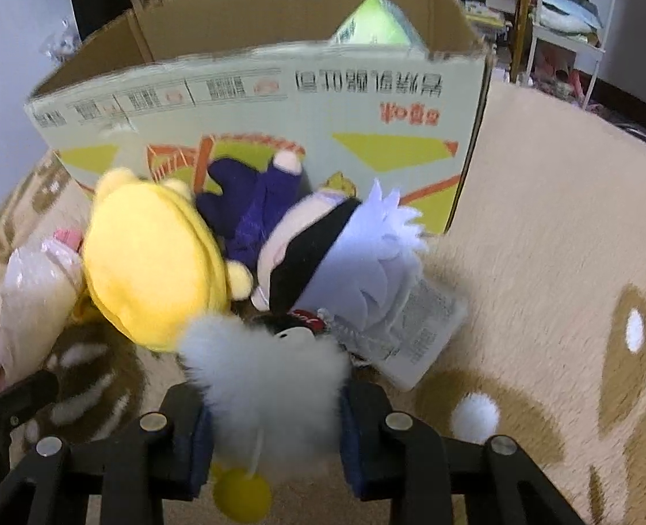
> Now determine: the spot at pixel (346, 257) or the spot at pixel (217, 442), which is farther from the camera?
The spot at pixel (346, 257).
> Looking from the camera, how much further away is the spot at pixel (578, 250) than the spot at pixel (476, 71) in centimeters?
About 7.8 cm.
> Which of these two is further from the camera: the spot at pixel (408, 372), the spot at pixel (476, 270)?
The spot at pixel (476, 270).
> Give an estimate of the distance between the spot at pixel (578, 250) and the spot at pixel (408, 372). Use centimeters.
About 14.2 cm.
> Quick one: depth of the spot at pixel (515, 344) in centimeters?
About 16.7 cm.
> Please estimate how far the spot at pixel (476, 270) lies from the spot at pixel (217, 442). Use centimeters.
About 16.2 cm.
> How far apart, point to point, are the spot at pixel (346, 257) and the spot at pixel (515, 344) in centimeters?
About 10.7 cm.
